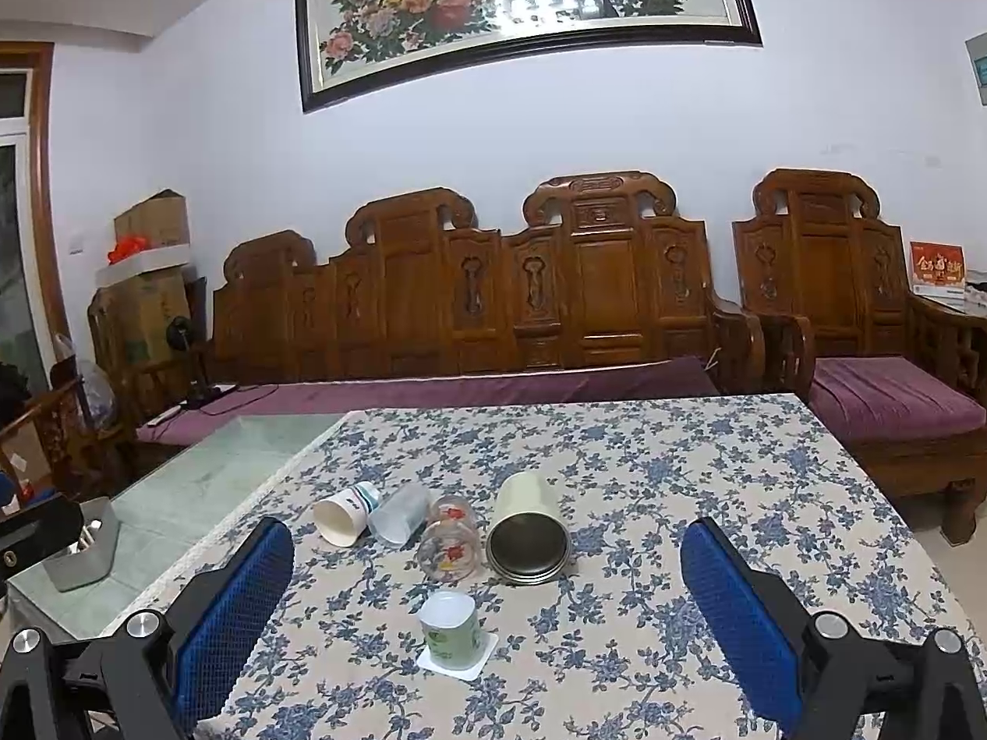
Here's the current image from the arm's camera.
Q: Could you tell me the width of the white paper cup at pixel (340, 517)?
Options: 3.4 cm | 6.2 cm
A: 6.2 cm
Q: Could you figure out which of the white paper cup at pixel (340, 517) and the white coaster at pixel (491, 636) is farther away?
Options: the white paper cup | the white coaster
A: the white paper cup
